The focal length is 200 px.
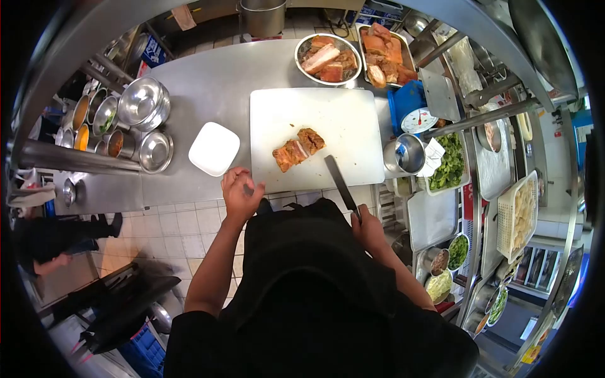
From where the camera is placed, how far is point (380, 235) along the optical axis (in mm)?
471

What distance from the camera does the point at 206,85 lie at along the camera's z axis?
1.944 feet

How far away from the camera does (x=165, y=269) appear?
135.7 cm

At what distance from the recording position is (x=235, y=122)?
1.989 feet

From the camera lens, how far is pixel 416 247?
913 mm

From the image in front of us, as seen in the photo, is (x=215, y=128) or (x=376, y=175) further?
(x=376, y=175)

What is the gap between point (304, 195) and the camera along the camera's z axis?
1468mm

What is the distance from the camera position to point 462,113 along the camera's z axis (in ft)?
1.74

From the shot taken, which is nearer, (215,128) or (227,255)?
(227,255)

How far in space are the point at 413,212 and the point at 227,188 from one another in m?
0.94

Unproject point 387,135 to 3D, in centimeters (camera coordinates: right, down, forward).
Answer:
(31.3, -16.1, 66.8)

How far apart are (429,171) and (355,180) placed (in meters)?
0.33

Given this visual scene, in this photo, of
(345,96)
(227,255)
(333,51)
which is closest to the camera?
(227,255)

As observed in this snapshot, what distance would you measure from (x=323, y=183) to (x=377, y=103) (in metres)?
0.37

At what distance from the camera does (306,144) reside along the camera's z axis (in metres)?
0.57

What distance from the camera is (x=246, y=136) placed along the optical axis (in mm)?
605

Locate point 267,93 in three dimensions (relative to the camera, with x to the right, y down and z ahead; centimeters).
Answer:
(-12.2, -29.0, 60.6)

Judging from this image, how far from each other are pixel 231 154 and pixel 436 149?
0.72m

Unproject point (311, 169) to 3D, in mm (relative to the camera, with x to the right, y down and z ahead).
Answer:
(25, -29, 615)

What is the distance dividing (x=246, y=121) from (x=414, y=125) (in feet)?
2.00

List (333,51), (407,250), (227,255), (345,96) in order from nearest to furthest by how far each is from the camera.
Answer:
(227,255) → (333,51) → (345,96) → (407,250)

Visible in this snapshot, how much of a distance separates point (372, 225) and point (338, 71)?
48.9 cm

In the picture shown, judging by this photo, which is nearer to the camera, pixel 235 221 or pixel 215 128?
pixel 235 221
